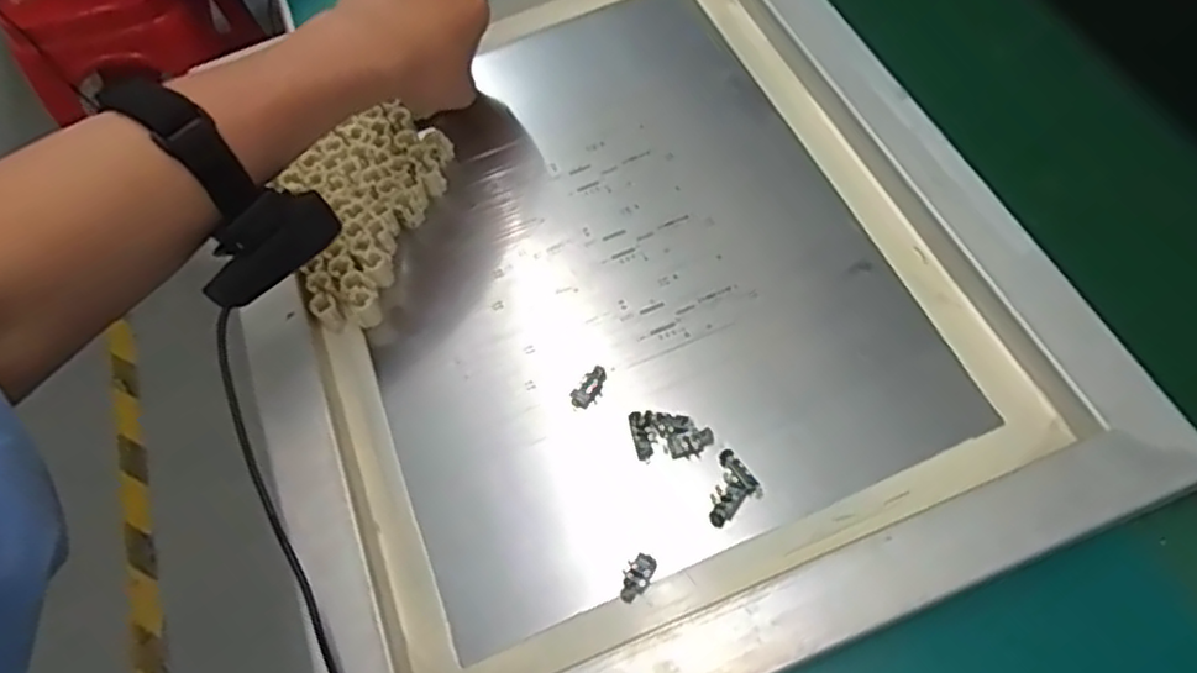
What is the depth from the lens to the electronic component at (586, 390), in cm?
45.7
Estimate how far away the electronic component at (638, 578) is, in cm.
40.0
